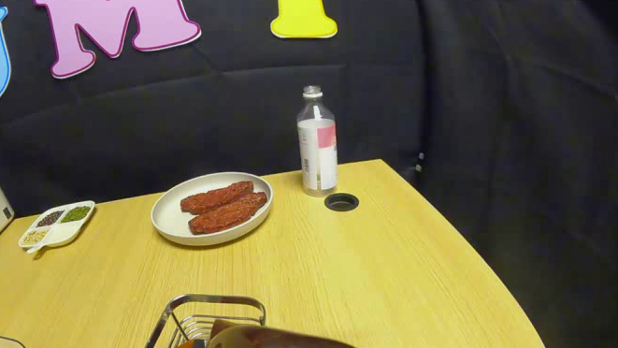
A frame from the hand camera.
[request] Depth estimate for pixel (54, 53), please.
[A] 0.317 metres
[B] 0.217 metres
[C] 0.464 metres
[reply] C
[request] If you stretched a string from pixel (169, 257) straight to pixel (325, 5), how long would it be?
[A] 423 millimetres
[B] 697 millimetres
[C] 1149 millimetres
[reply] B
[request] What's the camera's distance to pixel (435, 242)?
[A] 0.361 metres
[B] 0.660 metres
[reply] A
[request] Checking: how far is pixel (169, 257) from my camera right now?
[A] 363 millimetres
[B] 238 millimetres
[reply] A
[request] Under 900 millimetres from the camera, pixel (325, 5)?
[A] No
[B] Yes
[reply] B
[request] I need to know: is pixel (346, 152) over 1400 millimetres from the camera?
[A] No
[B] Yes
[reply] A
